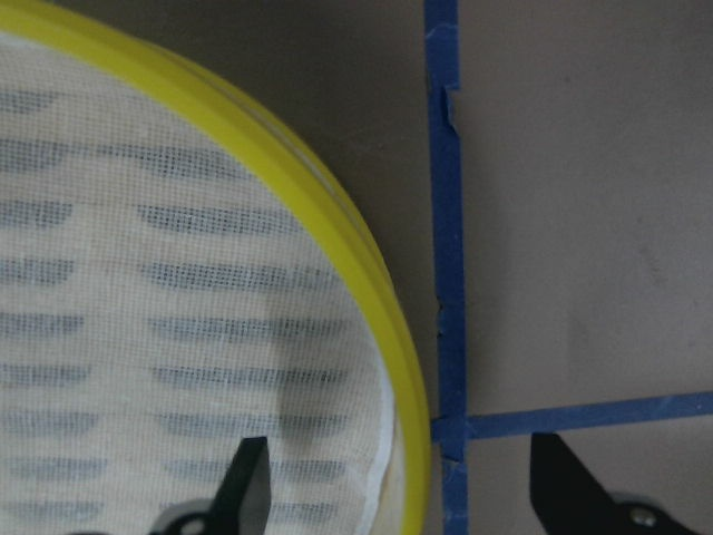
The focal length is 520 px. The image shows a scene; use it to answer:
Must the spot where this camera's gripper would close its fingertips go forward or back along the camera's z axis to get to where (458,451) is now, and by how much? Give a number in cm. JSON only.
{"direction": "forward", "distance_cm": 3.1}

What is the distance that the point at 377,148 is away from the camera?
160 mm

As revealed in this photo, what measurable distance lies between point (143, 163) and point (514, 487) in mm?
172

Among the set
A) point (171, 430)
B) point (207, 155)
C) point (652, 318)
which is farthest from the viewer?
point (652, 318)

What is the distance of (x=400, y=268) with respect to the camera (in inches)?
6.73

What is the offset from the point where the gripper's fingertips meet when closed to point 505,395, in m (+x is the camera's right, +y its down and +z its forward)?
(0.041, -0.012, 0.026)

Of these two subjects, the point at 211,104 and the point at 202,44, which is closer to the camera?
the point at 211,104

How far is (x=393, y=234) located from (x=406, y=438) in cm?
7.0

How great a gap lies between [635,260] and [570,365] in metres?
0.04

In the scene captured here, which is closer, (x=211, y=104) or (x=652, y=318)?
(x=211, y=104)

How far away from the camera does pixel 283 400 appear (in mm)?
155

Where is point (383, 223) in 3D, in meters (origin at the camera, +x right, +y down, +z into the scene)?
(0.008, -0.015, 0.167)

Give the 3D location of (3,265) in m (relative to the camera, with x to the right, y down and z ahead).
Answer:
(-0.097, -0.001, 0.141)

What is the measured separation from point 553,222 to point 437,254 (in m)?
0.04

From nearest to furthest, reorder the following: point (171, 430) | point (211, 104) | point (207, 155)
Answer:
point (211, 104)
point (207, 155)
point (171, 430)

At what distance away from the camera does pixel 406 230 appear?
0.549 feet

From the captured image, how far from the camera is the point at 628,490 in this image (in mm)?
201

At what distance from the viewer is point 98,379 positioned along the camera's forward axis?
0.498 feet

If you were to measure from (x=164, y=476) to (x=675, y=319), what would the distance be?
180 millimetres

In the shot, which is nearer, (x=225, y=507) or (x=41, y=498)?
(x=225, y=507)

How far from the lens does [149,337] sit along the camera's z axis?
14.9 centimetres

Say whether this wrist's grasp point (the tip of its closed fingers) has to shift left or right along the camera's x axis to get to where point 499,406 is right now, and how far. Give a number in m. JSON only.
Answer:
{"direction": "right", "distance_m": 0.039}

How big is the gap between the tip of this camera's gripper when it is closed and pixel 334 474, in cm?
2.1

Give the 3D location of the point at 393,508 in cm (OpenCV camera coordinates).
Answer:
(1.0, 6.6, 14.2)

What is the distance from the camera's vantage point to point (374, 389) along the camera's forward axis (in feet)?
0.49

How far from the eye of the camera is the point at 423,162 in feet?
0.53

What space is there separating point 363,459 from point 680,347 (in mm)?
121
